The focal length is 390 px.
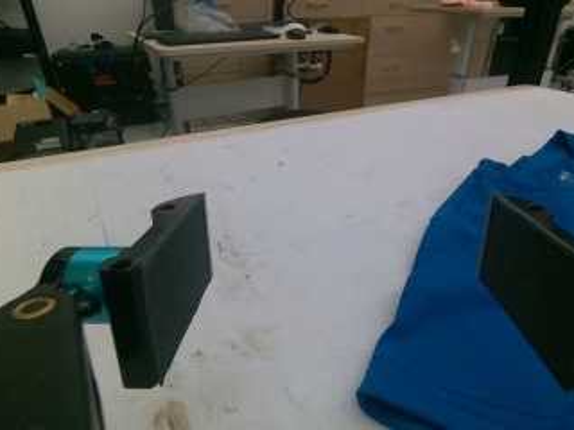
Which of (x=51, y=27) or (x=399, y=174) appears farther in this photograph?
(x=51, y=27)

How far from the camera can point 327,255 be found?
0.722ft

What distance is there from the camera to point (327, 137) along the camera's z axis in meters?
0.395

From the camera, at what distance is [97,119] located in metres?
1.542

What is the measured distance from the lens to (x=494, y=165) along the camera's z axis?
0.289 metres

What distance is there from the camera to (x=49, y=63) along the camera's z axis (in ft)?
7.822

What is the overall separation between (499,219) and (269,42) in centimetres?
145.3

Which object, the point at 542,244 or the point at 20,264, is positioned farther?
the point at 20,264

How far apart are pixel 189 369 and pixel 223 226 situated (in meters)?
0.107

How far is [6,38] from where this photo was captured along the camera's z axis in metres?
2.400

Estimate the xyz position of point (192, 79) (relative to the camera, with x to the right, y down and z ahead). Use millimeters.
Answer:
(-525, -761, 2217)

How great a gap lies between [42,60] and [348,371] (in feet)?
9.270

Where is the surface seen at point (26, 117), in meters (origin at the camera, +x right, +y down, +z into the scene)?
(-1.201, -0.452, 1.860)

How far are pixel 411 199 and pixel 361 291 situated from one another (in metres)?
0.110

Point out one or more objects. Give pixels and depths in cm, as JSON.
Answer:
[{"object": "sleeve", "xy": [434, 321], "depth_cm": 17.2}]

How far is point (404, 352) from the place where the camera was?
156 mm

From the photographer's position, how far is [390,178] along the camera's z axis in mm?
309

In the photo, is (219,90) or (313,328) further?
(219,90)
